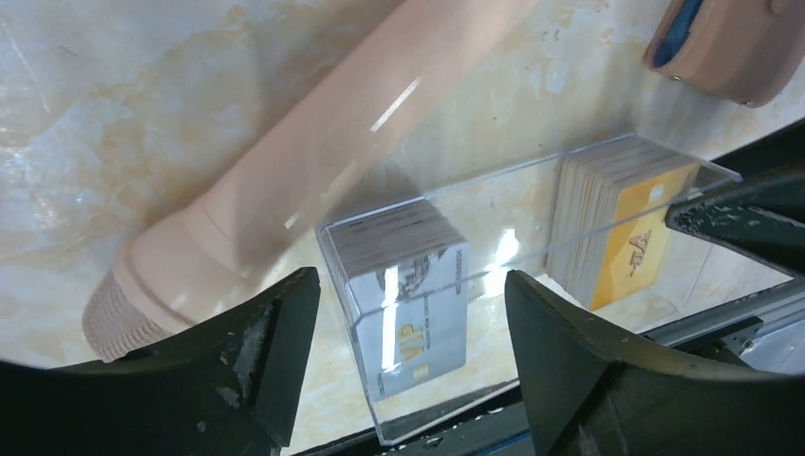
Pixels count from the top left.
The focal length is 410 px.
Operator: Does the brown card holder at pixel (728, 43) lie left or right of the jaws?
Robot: Right
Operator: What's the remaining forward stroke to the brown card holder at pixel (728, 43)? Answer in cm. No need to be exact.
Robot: 12 centimetres
